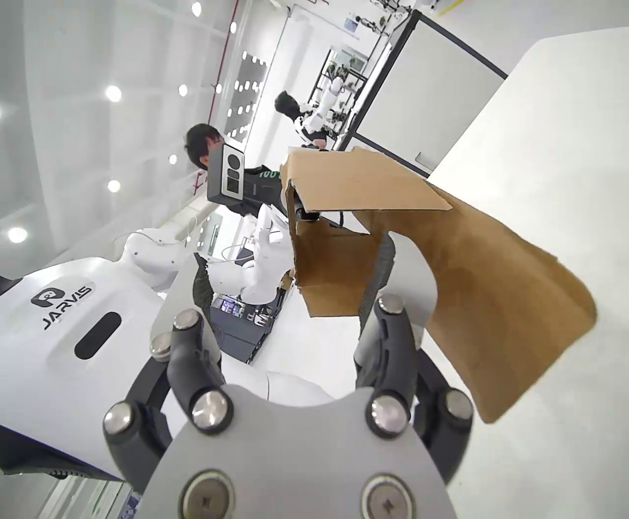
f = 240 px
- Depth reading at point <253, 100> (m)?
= 6.107
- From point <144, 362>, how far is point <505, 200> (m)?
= 0.583
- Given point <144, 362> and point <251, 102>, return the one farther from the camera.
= point <251, 102>
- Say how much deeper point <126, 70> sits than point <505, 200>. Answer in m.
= 3.341
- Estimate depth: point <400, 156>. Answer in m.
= 0.850
